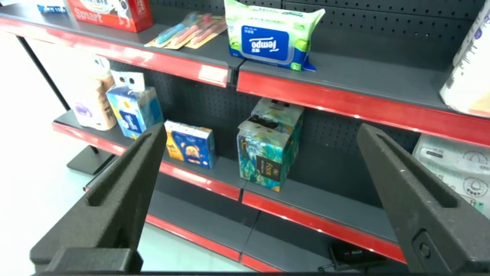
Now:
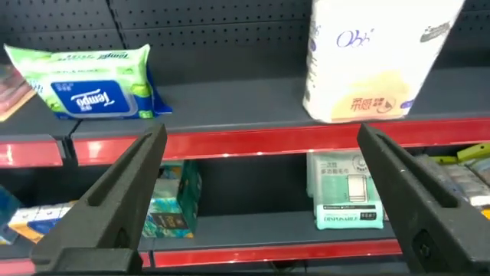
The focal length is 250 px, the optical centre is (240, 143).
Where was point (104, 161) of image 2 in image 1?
[255, 93]
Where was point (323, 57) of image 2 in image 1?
[487, 46]
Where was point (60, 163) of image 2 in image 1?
[224, 86]
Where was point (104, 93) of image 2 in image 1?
[274, 41]
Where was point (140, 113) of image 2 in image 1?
[292, 64]
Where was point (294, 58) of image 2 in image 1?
[439, 55]
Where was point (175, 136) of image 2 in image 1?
[317, 88]
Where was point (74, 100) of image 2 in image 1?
[250, 42]
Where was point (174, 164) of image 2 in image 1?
[287, 124]
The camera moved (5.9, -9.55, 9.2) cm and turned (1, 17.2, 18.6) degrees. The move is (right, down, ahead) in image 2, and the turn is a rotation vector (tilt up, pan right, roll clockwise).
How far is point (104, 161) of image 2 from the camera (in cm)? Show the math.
In image 1: (255, 93)
Lens distortion: small
With the camera's turn undone = (255, 93) rotated by (-1, -17.2, -18.6) degrees = (163, 106)
Disparity in x = 163 - 104 = 59 px
Pixels from centre = 163 - 240 = -77 px
Depth = (focal length * move right - pixels from centre * move ahead) / disparity = (250 * 5.9 - (-77) * 9.2) / 59 = (1475 - (-708.4)) / 59 = 2183.4 / 59 = 37.0 cm
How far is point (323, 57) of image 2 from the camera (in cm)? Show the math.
In image 1: (487, 46)
Lens distortion: too large to triangulate
Depth by eye ≈ 30.3 cm
